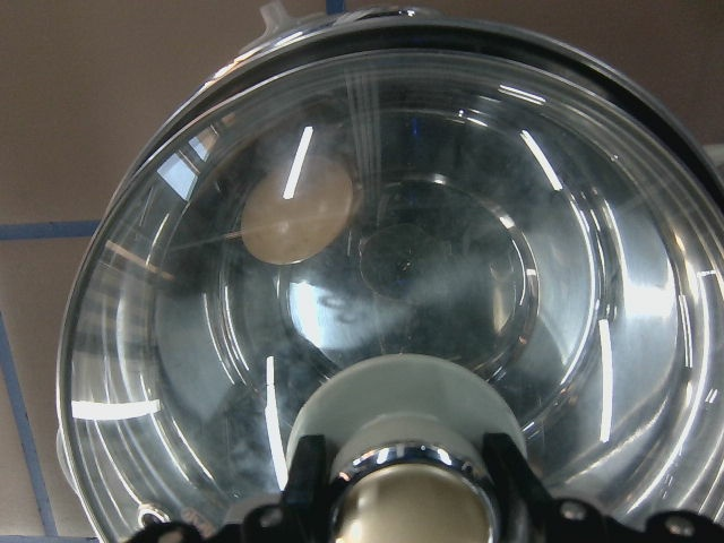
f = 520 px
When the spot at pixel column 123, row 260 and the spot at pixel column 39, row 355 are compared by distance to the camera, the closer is the spot at pixel column 123, row 260.
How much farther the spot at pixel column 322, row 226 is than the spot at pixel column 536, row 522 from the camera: twelve centimetres.
